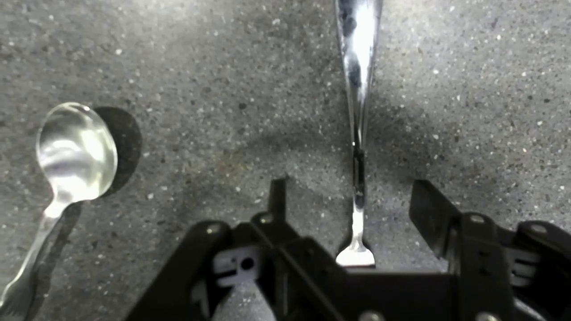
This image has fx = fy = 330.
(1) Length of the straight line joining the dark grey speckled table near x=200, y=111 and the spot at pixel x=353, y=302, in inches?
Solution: 4.8 in.
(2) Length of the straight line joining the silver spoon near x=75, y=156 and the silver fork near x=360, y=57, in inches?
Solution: 5.6 in.
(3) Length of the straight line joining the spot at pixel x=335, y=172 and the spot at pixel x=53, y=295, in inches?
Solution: 7.4 in.
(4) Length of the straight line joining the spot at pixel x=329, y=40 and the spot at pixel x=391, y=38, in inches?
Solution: 1.1 in.
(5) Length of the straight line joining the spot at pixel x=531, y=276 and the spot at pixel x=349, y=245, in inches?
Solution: 3.5 in.
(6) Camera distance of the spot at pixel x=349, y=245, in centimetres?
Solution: 18.6 cm.
